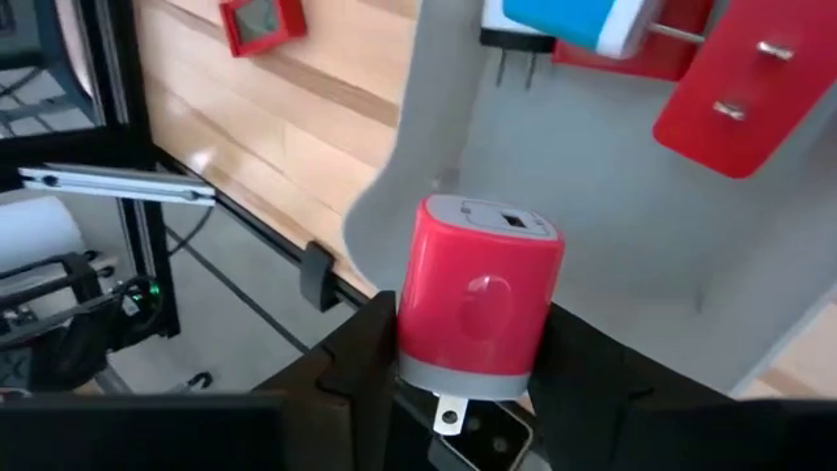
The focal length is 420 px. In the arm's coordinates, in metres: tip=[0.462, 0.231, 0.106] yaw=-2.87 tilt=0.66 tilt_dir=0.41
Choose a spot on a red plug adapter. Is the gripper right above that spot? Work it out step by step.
Red plug adapter: at (476, 297)
Going straight down, the gripper lands at: (593, 196)
Offset right in the image ≈ 0.015 m, ignoring height (the point only appears left of the landing spot because of the viewpoint)
Offset up in the image ≈ 0.019 m, ignoring height (the point only appears below the landing spot because of the viewpoint)
Image right, in the arm's axes = (cos(yaw), sin(yaw)) = (cos(-2.87), sin(-2.87)) = (-0.963, -0.268)
Image up, in the arm's axes = (-sin(yaw), cos(yaw)) = (0.268, -0.963)
Move = offset right × image right + offset up × image up = 0.015 × (-0.963, -0.268) + 0.019 × (0.268, -0.963) = (-0.009, -0.022) m
Target = tip + move = (0.462, 0.231) + (-0.009, -0.022) = (0.453, 0.209) m
Length of the move = √((-0.009)² + (-0.022)²) = 0.024 m
Lined up (within 0.02 m)? 0.024 ≥ 0.02, so no
